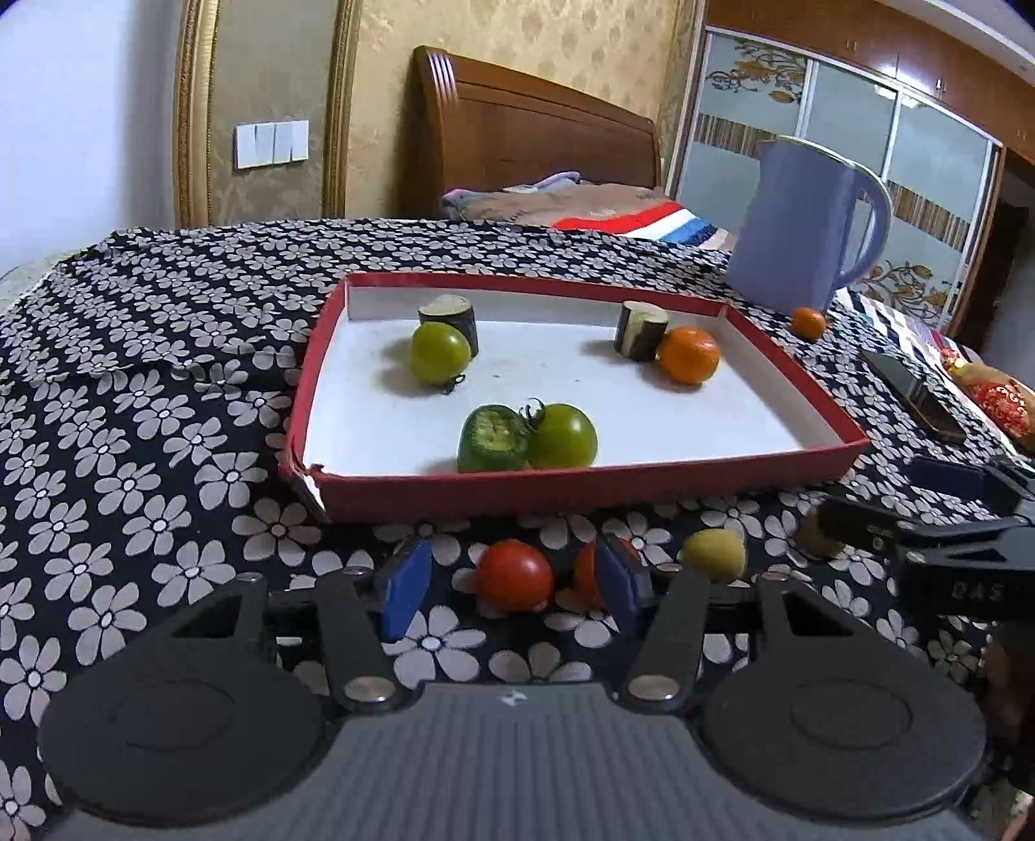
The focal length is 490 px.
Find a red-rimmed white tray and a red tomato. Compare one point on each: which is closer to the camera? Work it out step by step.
Red-rimmed white tray: at (372, 439), depth ~ 23.0 cm
Red tomato: at (512, 576), depth ~ 15.6 cm
Comparison: 15.6 < 23.0
Closer to the camera: red tomato
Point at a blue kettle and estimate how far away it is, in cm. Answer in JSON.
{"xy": [788, 252], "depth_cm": 50.8}
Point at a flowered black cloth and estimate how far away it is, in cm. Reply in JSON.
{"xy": [149, 369], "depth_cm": 24.4}
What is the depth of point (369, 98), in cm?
93.0
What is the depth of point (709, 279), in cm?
58.7
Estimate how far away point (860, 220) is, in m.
2.424
